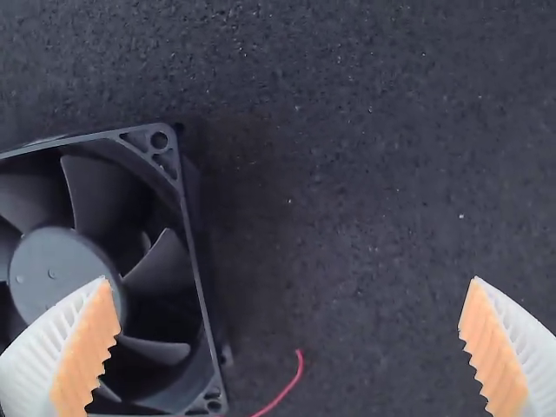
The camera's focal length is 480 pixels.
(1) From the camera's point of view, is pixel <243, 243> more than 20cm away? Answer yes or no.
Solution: no
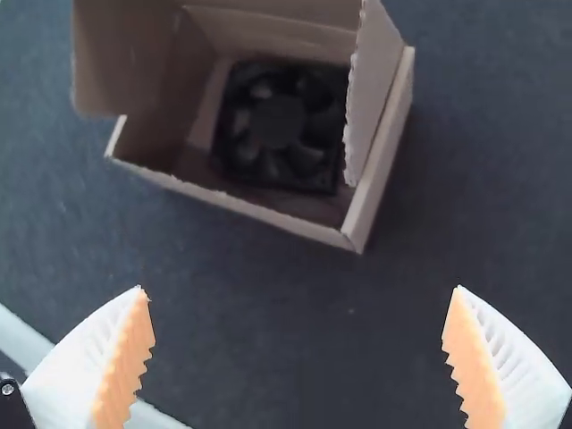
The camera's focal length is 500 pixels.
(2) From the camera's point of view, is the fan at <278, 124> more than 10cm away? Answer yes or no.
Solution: yes
